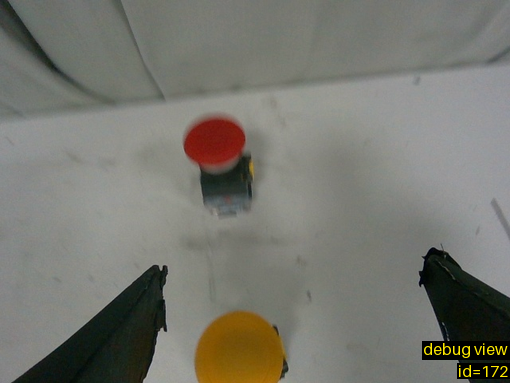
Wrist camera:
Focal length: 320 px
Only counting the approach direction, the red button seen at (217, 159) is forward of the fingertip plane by 3.4 inches.
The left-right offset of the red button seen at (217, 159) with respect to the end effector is 1.2 inches to the left.
